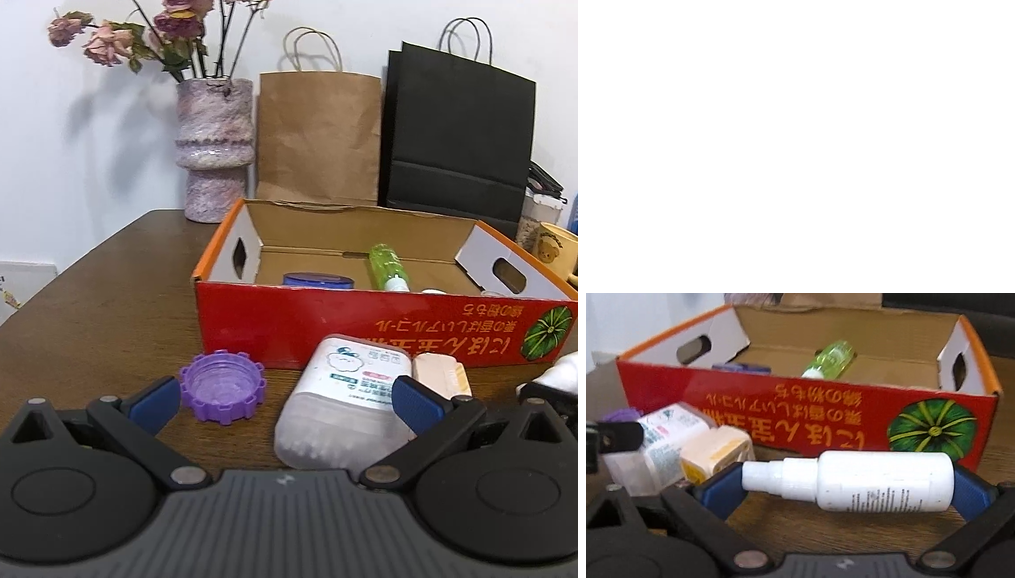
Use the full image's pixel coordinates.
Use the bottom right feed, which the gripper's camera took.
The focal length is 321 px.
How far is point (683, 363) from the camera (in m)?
0.340
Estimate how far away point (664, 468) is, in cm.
18.0
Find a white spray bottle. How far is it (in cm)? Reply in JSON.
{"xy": [867, 480], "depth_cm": 12.3}
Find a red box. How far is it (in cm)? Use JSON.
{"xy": [803, 411], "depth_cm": 22.1}
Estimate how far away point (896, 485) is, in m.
0.122
